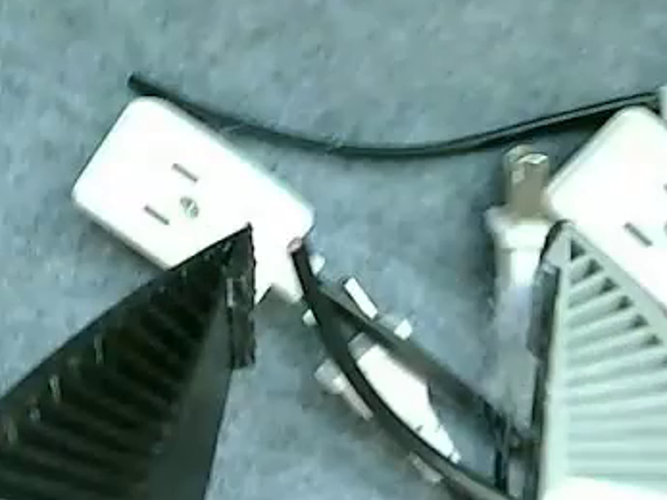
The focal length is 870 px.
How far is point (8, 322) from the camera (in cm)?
21.7
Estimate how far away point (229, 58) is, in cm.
20.8
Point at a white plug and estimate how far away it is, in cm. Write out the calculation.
Pixel: (168, 185)
Opposite edges: (104, 143), (293, 271)
Size in pixels = sqrt((293 - 104)^2 + (271 - 143)^2) = 228 px
Actual size: about 5.1 cm
Distance from the camera = focal length * actual size / size in pixels = 870 * 5.1 / 228 = 19.5 cm
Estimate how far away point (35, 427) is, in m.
0.089
